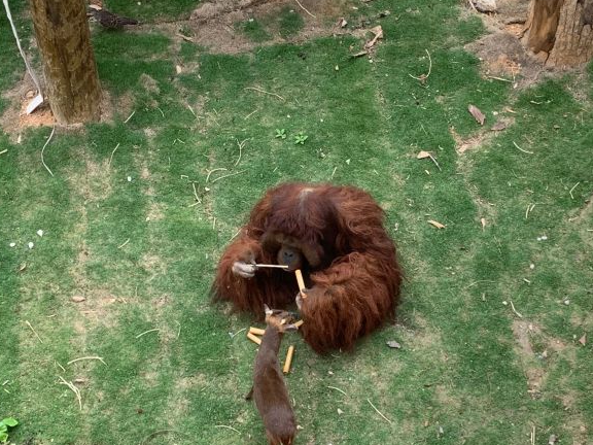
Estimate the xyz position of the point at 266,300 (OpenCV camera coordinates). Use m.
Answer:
(-0.17, 0.43, 4.11)

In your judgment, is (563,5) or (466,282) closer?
(466,282)

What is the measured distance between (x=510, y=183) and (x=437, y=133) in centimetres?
63

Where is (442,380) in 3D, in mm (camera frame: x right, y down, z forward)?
(751, 814, 3788)

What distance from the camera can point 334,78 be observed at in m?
5.44

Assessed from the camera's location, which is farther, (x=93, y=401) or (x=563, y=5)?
(x=563, y=5)

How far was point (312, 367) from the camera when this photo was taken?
390 cm

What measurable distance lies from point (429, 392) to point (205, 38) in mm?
3316

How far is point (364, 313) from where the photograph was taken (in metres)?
3.88

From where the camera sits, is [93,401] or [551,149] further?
[551,149]

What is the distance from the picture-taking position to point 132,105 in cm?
524

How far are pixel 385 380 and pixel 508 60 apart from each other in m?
2.77

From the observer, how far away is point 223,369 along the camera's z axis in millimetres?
3890

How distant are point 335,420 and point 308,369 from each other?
337mm

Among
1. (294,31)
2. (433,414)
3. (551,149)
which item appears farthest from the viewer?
(294,31)

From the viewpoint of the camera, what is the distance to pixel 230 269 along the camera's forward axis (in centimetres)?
404

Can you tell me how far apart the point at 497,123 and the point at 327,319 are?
2089 mm

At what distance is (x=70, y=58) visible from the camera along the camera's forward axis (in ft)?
15.7

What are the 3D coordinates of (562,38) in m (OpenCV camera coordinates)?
(1.84, -1.27, 5.17)

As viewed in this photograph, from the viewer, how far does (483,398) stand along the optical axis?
371cm

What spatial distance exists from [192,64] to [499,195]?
2444mm

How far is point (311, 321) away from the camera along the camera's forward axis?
3833mm

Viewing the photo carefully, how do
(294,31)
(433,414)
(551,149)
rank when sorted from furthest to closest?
(294,31) → (551,149) → (433,414)
